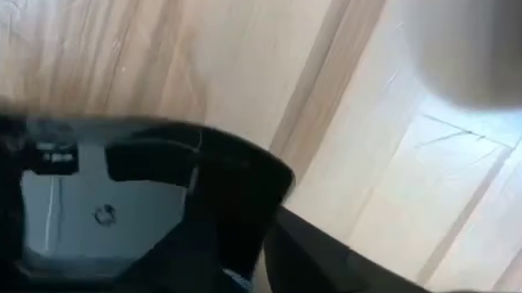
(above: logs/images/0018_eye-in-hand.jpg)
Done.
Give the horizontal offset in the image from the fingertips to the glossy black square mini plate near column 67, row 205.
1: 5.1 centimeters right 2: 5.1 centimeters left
2
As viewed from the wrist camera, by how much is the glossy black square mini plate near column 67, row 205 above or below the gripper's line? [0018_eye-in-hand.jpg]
0.4 centimeters up
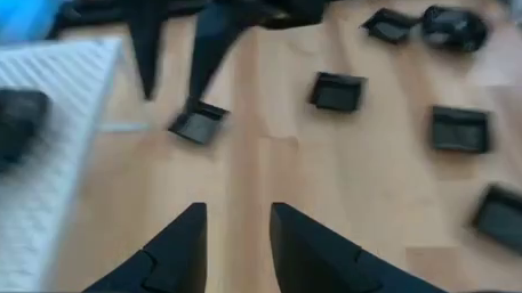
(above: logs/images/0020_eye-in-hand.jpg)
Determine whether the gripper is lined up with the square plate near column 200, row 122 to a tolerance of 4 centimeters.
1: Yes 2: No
2
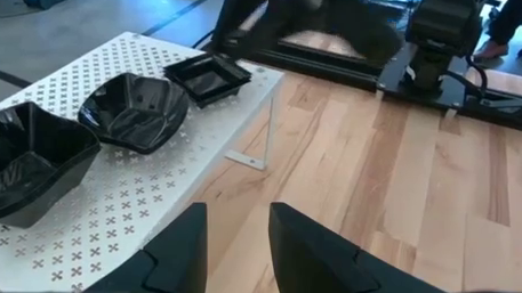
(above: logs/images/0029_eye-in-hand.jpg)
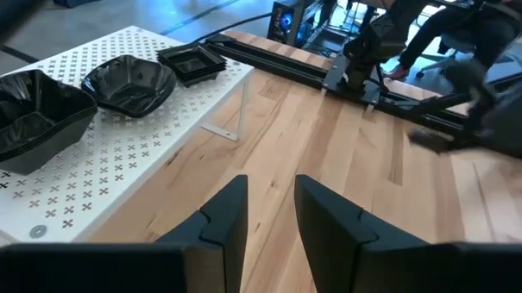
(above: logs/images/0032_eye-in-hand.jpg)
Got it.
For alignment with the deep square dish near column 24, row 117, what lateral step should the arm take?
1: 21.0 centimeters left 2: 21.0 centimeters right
1
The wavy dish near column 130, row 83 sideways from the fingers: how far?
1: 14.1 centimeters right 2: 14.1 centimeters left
2
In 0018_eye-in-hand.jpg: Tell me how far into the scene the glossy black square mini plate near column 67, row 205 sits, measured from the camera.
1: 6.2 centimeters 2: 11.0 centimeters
2
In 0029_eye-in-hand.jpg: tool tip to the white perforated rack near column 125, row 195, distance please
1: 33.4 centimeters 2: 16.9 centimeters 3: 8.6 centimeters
2
